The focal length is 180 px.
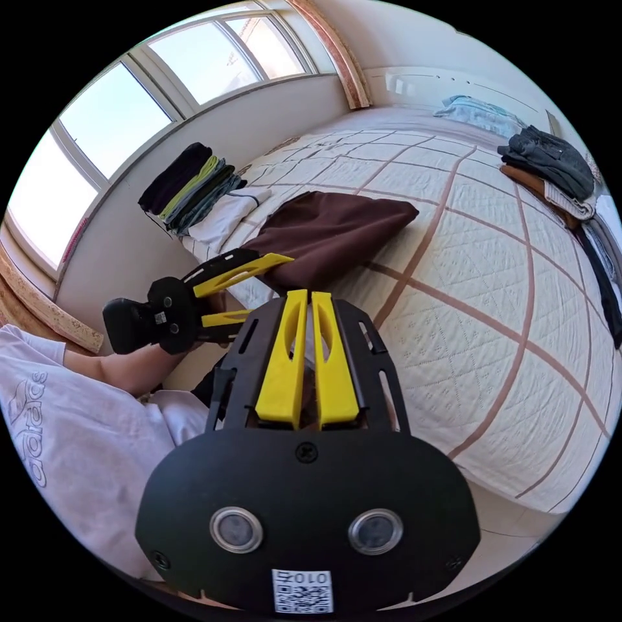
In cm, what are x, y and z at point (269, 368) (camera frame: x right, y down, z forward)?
(-1.8, 2.2, 7.4)

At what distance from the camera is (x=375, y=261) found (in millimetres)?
252

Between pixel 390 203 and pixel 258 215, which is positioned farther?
pixel 258 215

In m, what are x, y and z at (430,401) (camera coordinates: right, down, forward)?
(0.138, 0.098, 0.171)

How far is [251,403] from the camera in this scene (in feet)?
0.204

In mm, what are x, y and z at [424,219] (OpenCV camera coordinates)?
(197, -170, 255)

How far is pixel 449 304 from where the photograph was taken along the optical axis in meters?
0.191

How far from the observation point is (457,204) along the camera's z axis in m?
0.246

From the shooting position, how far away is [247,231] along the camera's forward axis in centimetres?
42.6

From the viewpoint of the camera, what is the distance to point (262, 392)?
66 millimetres

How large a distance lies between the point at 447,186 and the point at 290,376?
0.490m

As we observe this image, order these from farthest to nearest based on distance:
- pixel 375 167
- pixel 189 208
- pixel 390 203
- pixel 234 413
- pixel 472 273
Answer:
pixel 189 208, pixel 375 167, pixel 390 203, pixel 472 273, pixel 234 413

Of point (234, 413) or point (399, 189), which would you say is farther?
point (399, 189)

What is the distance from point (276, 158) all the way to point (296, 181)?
0.477m

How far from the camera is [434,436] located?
0.164 m

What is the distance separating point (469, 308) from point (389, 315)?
109 millimetres

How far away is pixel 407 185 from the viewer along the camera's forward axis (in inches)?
12.27

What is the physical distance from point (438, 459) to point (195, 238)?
0.745m

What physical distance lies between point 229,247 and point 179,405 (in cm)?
39.2

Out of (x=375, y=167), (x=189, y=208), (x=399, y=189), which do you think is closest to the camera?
(x=399, y=189)

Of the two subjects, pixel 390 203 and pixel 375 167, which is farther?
pixel 375 167

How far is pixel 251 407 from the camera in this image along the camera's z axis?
0.062 m

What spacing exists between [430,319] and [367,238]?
131mm
